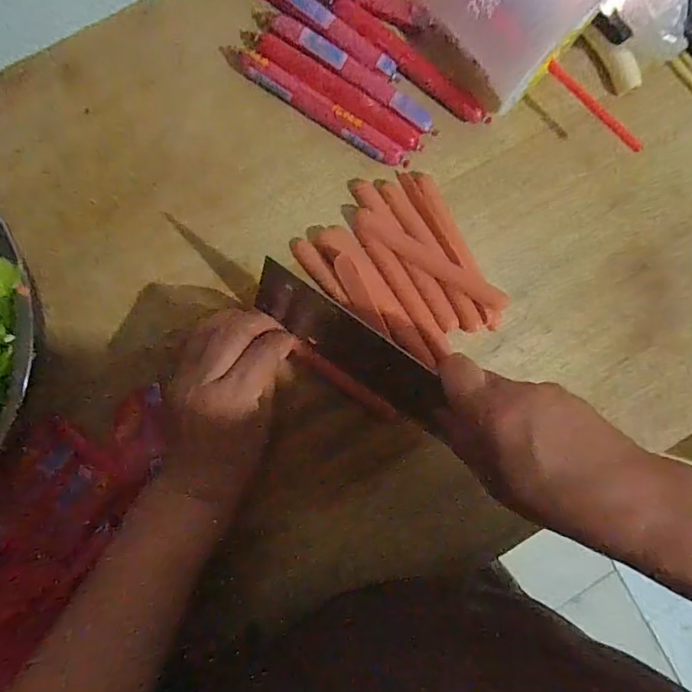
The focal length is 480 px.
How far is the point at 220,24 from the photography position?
0.354 metres

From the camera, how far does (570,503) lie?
23.7cm

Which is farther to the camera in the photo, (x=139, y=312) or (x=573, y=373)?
(x=573, y=373)

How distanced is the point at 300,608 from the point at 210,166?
0.318m

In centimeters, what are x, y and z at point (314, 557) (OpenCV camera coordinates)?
(-2.2, 14.7, 32.5)

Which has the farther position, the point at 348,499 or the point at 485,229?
the point at 485,229

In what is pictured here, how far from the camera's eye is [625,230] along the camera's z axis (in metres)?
0.402

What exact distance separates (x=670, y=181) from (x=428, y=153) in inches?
8.05

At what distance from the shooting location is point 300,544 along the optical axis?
0.327 metres

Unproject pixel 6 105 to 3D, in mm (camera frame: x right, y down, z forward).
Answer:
(-237, -167, 335)

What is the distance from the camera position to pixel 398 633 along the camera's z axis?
30.7cm

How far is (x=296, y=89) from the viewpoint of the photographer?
1.135 ft

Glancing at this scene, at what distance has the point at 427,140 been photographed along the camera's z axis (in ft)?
1.202

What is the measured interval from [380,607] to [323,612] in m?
0.038

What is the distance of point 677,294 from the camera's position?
1.326 feet

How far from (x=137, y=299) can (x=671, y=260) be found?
1.389 feet

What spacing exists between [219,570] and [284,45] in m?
0.363

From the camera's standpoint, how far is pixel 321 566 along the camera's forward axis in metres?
0.323

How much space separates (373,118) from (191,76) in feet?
0.443

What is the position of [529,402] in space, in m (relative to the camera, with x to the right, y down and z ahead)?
(0.100, 0.031, 0.263)
